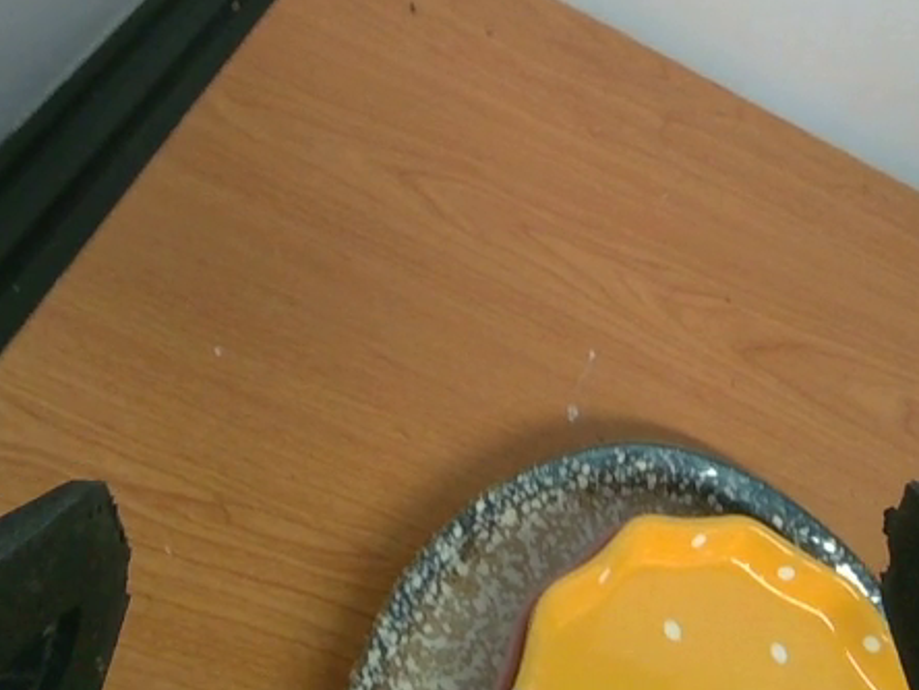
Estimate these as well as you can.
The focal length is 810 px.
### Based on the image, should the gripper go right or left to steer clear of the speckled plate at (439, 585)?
Right

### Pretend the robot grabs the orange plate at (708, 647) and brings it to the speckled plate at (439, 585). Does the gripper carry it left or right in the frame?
Left

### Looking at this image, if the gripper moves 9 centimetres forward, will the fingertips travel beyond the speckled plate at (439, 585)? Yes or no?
No

